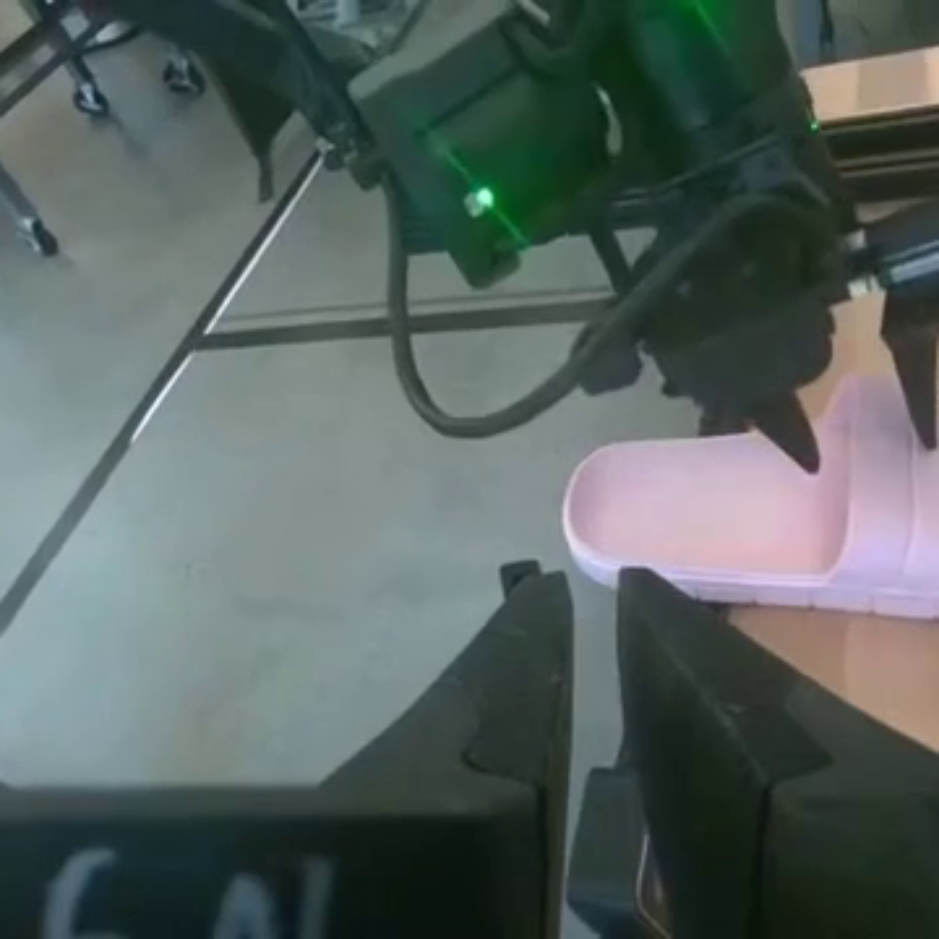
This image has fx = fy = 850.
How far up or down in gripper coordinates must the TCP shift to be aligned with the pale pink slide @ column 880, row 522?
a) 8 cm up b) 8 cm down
b)
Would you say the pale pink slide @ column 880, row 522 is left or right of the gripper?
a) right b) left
a)
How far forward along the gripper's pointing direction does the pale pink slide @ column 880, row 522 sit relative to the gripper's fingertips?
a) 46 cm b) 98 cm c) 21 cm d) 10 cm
c)
